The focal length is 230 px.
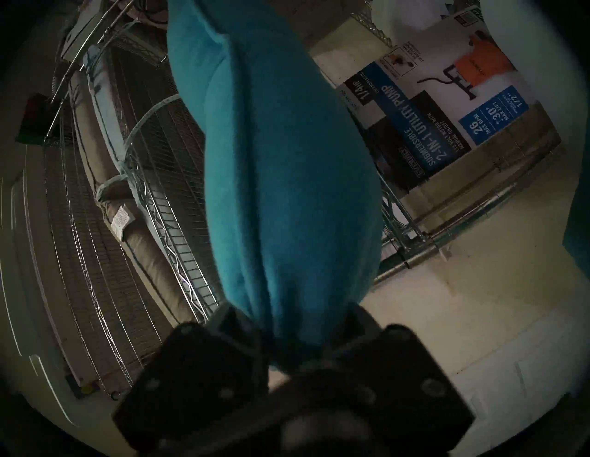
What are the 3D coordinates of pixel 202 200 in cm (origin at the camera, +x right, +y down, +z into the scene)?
(-25.4, -7.2, 61.1)

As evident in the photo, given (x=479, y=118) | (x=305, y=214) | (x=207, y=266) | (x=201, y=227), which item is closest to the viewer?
(x=305, y=214)

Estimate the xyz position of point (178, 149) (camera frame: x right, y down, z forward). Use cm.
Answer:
(-35.2, -23.7, 65.7)

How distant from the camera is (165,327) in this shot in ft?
2.31

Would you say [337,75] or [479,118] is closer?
[479,118]

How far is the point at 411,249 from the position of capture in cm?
26.9

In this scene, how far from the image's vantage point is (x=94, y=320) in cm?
67.7

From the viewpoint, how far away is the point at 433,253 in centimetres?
26.1

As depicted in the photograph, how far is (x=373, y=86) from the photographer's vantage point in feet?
1.05

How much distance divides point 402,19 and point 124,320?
3.603 feet

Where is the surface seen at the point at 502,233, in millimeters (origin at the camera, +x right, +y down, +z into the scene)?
(664, 22, 617)

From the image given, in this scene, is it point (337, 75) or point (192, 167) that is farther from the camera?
point (337, 75)

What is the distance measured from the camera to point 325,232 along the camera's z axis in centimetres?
8.4

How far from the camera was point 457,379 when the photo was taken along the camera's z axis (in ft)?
2.17

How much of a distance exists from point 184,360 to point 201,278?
16.76 inches

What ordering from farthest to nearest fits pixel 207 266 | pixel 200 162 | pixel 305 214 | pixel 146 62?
1. pixel 146 62
2. pixel 200 162
3. pixel 207 266
4. pixel 305 214

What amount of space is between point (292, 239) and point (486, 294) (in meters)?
0.86

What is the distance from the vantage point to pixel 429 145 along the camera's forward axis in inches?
11.72

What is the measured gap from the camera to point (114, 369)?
2.102 feet

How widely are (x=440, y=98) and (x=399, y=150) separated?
0.327ft

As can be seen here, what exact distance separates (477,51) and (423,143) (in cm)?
18.5

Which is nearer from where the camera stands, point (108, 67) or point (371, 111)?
point (371, 111)

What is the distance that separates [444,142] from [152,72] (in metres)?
1.07
